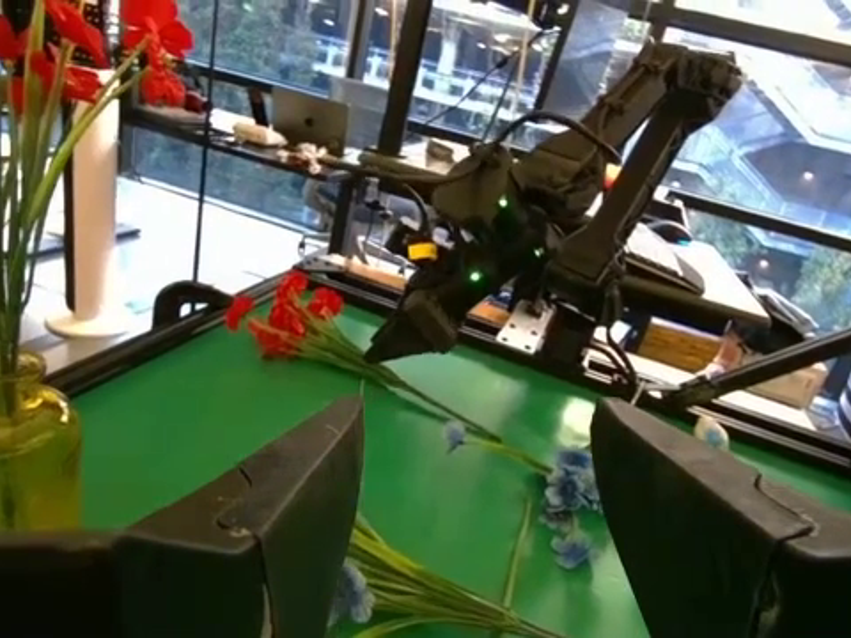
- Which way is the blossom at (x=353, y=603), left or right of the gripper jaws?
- left
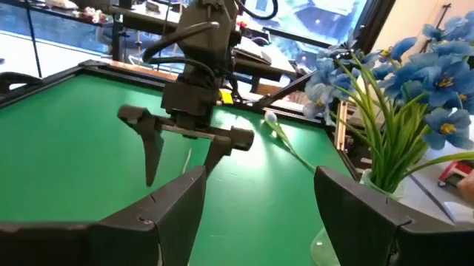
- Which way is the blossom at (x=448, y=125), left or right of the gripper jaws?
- right
